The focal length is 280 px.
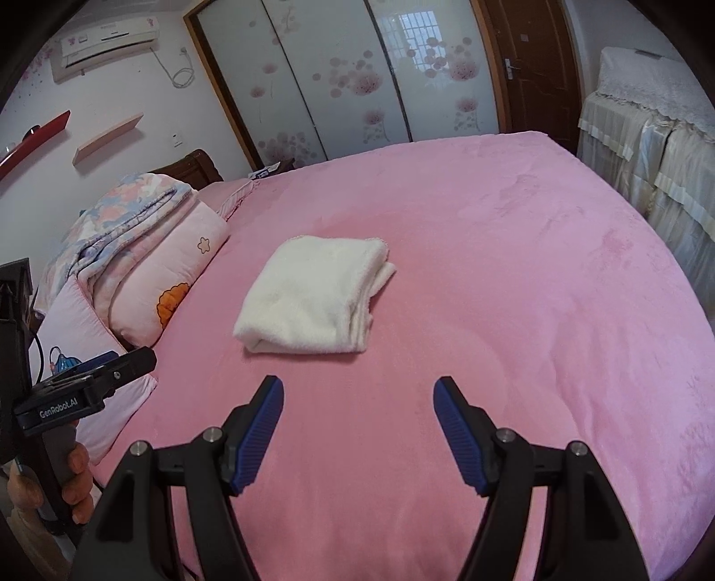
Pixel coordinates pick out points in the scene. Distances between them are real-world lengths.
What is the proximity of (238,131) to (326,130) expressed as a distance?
0.806 m

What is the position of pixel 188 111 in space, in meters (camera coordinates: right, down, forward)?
(-1.272, -1.470, 1.362)

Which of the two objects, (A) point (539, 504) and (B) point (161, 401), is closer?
(A) point (539, 504)

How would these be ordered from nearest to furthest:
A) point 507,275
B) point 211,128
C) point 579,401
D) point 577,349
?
1. point 579,401
2. point 577,349
3. point 507,275
4. point 211,128

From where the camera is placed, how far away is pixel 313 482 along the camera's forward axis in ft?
1.042

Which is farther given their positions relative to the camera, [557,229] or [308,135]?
[308,135]

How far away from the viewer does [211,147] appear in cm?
165.7

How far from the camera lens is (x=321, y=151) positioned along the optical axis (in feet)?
6.554

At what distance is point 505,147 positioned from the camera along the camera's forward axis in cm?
91.8

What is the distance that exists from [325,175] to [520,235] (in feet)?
3.263

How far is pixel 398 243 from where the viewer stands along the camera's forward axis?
0.639 meters

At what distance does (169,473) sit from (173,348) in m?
0.736

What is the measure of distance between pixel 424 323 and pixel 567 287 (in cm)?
28.8

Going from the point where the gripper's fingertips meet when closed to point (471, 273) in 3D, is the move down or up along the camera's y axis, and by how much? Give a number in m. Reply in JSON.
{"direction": "up", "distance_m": 0.104}

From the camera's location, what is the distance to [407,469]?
0.299 metres

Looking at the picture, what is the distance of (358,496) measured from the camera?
29.0cm

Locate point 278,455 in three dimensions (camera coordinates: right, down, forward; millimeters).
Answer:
(-121, 224, 360)

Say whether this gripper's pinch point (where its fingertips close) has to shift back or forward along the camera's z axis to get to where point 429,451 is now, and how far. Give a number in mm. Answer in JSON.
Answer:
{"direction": "forward", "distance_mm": 178}

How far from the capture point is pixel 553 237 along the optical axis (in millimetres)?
489

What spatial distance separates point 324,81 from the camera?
1511mm

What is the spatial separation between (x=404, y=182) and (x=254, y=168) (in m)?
1.875

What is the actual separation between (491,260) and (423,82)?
174.1 cm

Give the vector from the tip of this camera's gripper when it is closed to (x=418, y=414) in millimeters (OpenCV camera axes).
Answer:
(81, 108, 219)

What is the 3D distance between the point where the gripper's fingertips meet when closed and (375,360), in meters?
0.307

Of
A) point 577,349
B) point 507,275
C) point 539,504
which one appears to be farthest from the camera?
point 507,275

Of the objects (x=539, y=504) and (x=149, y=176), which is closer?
(x=539, y=504)

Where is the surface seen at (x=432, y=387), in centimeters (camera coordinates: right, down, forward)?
(10.5, 11.3, 37.0)
